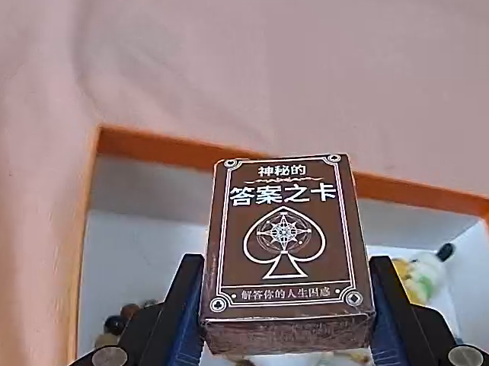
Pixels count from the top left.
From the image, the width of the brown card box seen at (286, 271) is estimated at 0.037 m.
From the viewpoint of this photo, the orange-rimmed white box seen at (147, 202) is 0.219 m away.
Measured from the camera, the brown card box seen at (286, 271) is 0.103 m away.
